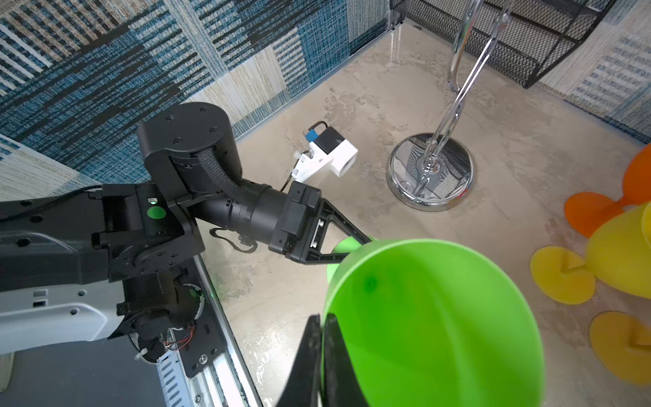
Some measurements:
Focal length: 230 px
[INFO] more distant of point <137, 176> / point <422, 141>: Point <137, 176>.
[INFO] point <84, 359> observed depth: 16.0 inches.
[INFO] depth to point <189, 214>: 8.9 inches.
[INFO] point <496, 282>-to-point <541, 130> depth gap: 12.8 inches.
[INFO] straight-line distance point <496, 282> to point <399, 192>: 12.9 inches.
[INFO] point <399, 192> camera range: 16.3 inches.
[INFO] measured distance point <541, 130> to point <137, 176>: 33.5 inches.
